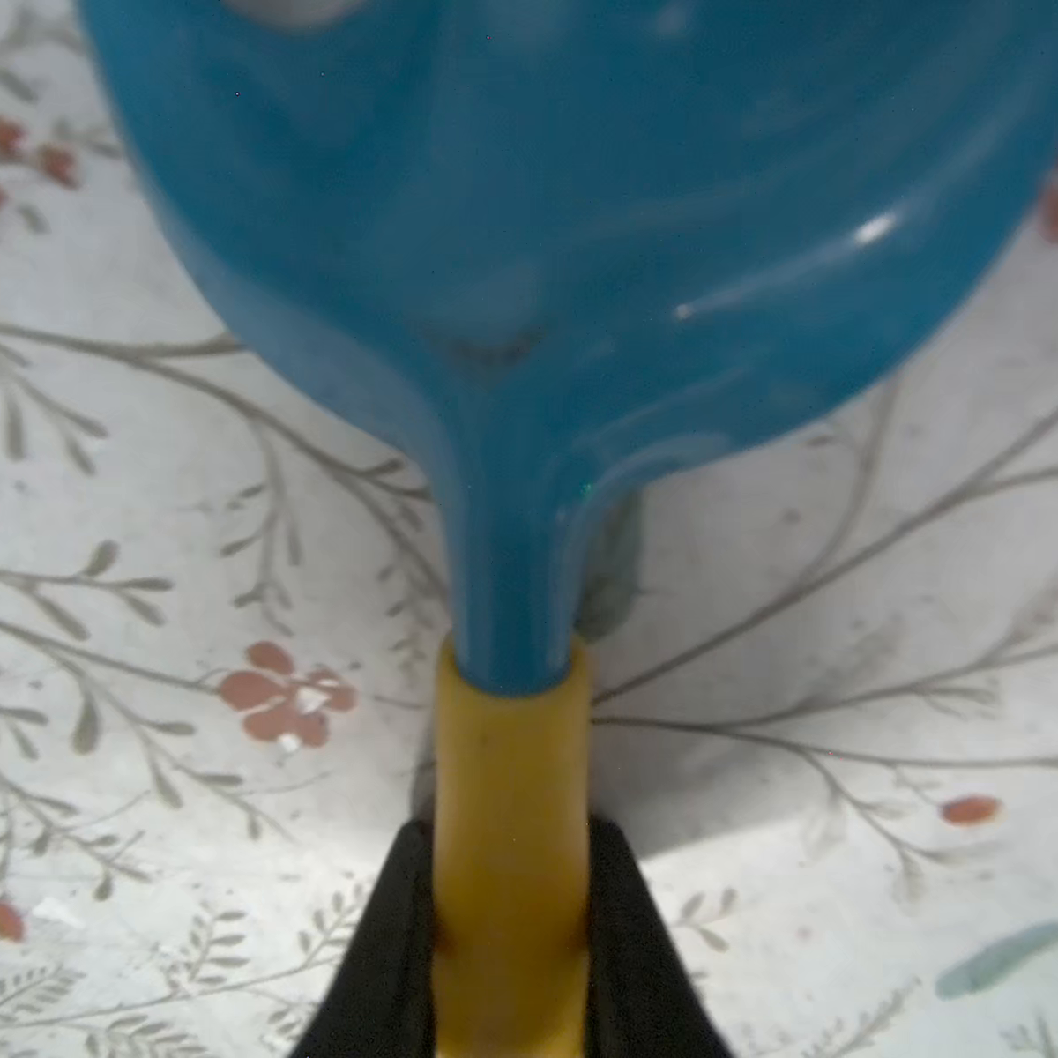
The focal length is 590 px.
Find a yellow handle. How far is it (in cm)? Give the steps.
Pixel: (511, 831)
Edges: (434, 850), (588, 851)
Span in pixels = √((588 − 434)² + (851 − 850)²) = 154 px
True span ≈ 2.0 cm
Distance = focal length × true span / span in pixels = 590 × 2.0 / 154 = 7.7 cm
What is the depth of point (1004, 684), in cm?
8.2
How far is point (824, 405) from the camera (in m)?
0.069
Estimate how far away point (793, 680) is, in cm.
8.4
